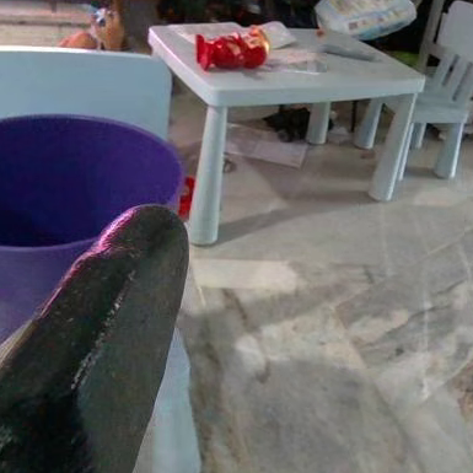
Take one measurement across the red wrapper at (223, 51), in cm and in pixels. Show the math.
Real size ~ 18.1 cm
Edge pixels: (197, 55), (268, 45)
Size in the image = sqrt((268 - 197)**2 + (55 - 45)**2) = 72 px
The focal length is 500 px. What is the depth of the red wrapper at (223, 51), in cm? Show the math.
Distance from the camera = focal length * real size / size in the image = 500 * 18.1 / 72 = 125.7 cm
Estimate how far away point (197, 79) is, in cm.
118.6
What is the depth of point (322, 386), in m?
1.045
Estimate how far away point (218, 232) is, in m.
1.403
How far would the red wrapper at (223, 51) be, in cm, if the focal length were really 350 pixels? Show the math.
Distance from the camera = focal length * real size / size in the image = 350 * 18.1 / 72 = 88.0 cm
